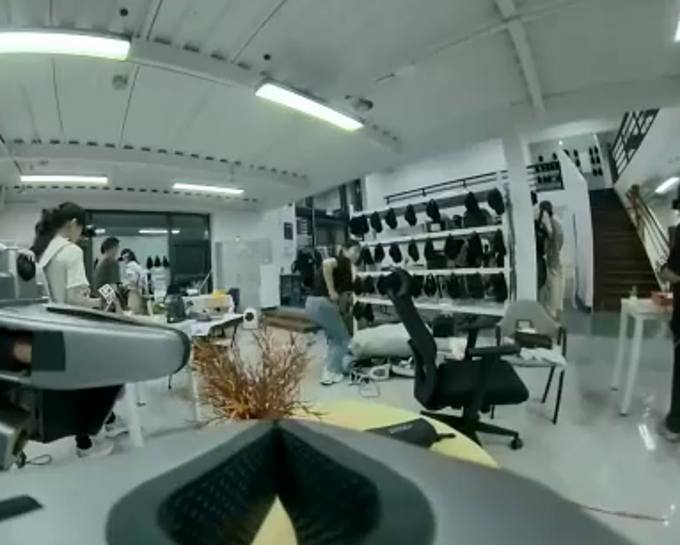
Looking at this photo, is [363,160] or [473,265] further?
[363,160]

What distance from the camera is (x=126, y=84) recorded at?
1.61 m

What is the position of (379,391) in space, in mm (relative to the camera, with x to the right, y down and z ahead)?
(370, 1034, 2269)

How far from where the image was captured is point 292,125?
2.96 metres

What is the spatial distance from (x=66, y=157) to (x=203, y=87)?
6.656 ft

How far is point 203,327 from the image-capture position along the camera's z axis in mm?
1942

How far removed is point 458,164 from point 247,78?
3286 mm

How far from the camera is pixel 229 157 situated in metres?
3.53

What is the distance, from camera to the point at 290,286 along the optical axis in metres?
5.55

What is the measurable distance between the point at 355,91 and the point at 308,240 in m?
3.26

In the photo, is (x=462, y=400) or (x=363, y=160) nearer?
(x=462, y=400)

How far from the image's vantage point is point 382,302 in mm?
3611

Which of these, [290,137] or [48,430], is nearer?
[48,430]

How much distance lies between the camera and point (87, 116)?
5.789 feet

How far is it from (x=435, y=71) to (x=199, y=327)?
10.237ft

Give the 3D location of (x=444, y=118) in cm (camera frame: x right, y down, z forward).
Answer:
(134.3, -186.9, 308.0)

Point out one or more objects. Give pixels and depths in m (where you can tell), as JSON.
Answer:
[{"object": "plant", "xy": [253, 377]}, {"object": "case", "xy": [403, 434], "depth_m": 0.449}]

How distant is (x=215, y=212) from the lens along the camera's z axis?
467.4cm
